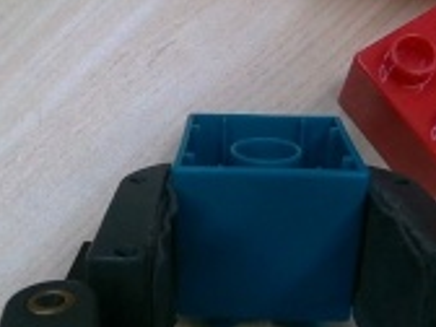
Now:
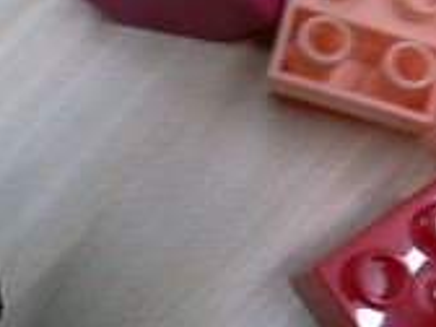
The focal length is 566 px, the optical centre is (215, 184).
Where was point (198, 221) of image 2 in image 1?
[241, 57]
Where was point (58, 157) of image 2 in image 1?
[125, 9]
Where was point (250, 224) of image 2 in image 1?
[286, 59]
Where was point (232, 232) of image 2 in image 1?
[270, 65]
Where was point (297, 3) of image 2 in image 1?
out of view
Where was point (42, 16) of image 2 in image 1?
out of view
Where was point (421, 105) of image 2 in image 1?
out of view
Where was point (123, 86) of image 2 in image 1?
out of view
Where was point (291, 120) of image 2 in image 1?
out of view
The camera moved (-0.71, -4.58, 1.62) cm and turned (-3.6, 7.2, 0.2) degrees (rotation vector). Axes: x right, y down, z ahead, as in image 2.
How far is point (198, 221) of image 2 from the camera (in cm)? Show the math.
Match in image 1: (241, 57)
Lens distortion: small
Without the rotation = (241, 57) rotated by (3.6, -7.2, -0.2) degrees = (169, 19)
Parallax in y = 19 - 221 = -202 px
Pixels from centre = 19 - 184 = -165 px
Depth = (focal length * move down - pixels from centre * move ahead) / parallax = (566 * (-4.58) - (-165) * 1.62) / (-202) = (-2592.28 - (-267.3)) / (-202) = -2324.98 / (-202) = 11.5 cm
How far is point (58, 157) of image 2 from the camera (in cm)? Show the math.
Match in image 1: (125, 9)
Lens distortion: small
Without the rotation = (125, 9) rotated by (3.6, -7.2, -0.2) degrees = (47, -36)
Parallax in y = -36 - 157 = -193 px
Pixels from centre = -36 - 184 = -220 px
Depth = (focal length * move down - pixels from centre * move ahead) / parallax = (566 * (-4.58) - (-220) * 1.62) / (-193) = (-2592.28 - (-356.4)) / (-193) = -2235.88 / (-193) = 11.6 cm
